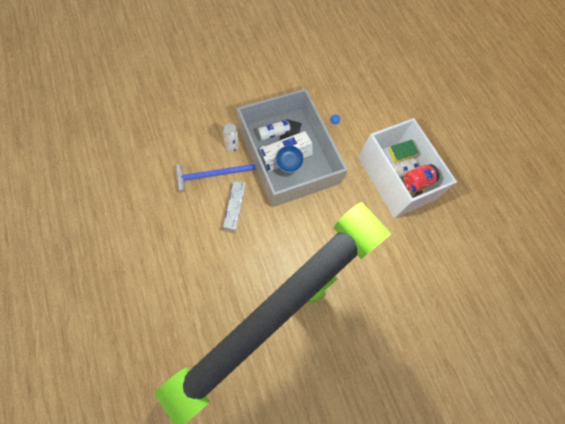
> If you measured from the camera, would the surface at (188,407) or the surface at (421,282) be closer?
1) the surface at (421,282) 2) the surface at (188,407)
2)
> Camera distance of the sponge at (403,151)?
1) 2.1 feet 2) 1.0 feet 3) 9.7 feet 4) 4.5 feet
4)
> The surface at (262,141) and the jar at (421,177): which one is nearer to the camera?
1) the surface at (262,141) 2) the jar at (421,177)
2)
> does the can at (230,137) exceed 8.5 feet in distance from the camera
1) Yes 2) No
2)
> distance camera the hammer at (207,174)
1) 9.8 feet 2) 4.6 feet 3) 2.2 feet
2)
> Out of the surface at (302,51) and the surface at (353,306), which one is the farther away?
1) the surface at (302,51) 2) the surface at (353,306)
1)
